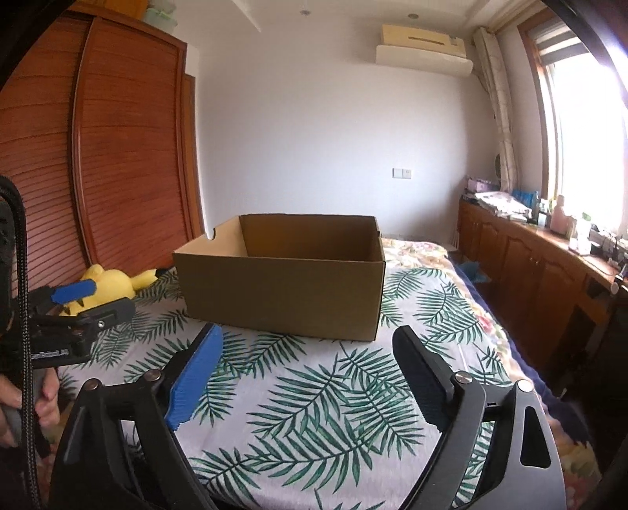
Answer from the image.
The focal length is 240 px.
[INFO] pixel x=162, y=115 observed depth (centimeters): 94.2
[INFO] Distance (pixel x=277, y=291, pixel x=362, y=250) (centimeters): 25.1
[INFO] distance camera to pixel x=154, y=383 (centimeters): 6.5
